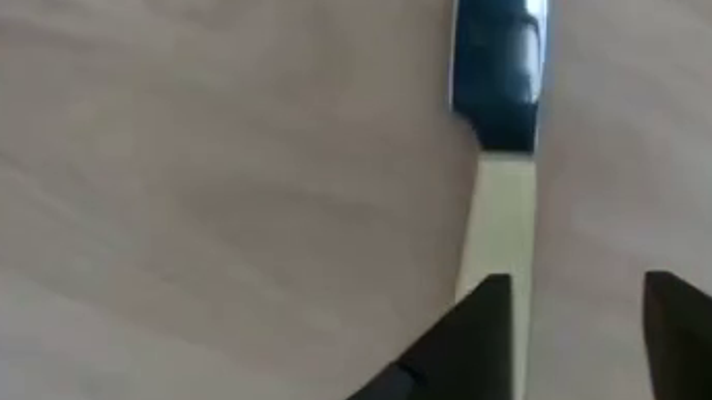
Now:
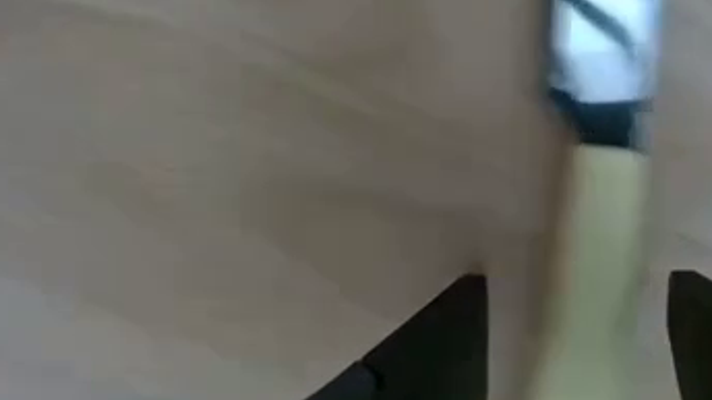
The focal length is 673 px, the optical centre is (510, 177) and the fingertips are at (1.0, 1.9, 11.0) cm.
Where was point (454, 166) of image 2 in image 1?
[373, 172]
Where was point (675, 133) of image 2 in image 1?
[564, 141]
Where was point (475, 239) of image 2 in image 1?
[395, 235]
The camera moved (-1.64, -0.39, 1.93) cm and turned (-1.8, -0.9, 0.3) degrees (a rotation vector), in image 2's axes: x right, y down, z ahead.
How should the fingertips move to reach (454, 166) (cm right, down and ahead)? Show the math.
In image 1: (373, 172)
Lens distortion: small
With the camera's turn undone = (373, 172) rotated by (1.8, 0.9, -0.3) degrees = (384, 152)
Shift in x = 384 − 454 = -70 px
Pixels from centre = 384 − 510 = -126 px
Depth = (focal length × move right − pixels from centre × move ahead) / shift = (673 × (-1.64) − (-126) × 1.93) / (-70) = (-1103.72 − (-243.18)) / (-70) = -860.54 / (-70) = 12.3 cm
Right of the camera = (x − centre x) × depth / focal length = (454 − 510) × 12.3 / 673 = -1.0 cm
Down from the camera = (y − centre y) × depth / focal length = (166 − 177) × 12.3 / 673 = -0.2 cm
Offset = (right, down, depth) − fingertips = (-1.0, -0.2, 12.3) − (1.0, 1.9, 11.0) = (-2.0, -2.1, 1.3) cm
If I closed now, would that point be between the fingertips? no
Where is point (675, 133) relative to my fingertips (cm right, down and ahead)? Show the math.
In image 1: (564, 141)
Lens distortion: small
With the camera's turn undone = (564, 141) rotated by (1.8, 0.9, -0.3) degrees = (575, 119)
Shift in x = 575 − 675 = -100 px
Pixels from centre = 575 − 510 = 65 px
Depth = (focal length × move right − pixels from centre × move ahead) / shift = (673 × (-1.64) − 65 × 1.93) / (-100) = (-1103.72 − 125.45) / (-100) = -1229.17 / (-100) = 12.3 cm
Right of the camera = (x − centre x) × depth / focal length = (675 − 510) × 12.3 / 673 = 3.0 cm
Down from the camera = (y − centre y) × depth / focal length = (133 − 177) × 12.3 / 673 = -0.8 cm
Offset = (right, down, depth) − fingertips = (3.0, -0.8, 12.3) − (1.0, 1.9, 11.0) = (2.0, -2.7, 1.3) cm
If I closed now, would that point be between the fingertips? no
